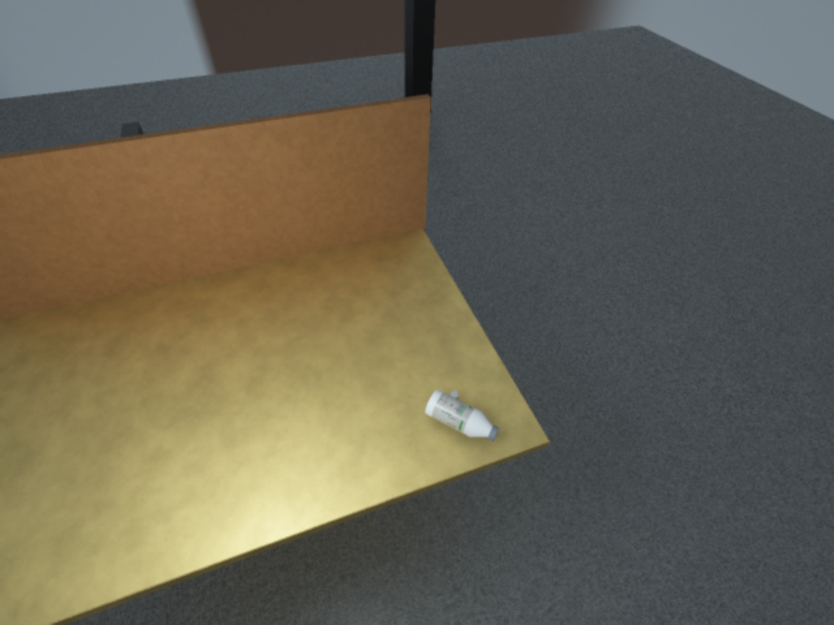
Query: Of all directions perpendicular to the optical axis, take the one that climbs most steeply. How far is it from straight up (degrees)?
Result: 49 degrees.
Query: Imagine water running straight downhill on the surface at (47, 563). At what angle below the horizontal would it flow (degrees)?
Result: 0 degrees.
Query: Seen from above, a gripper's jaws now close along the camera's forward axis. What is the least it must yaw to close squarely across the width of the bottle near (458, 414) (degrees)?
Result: 30 degrees.
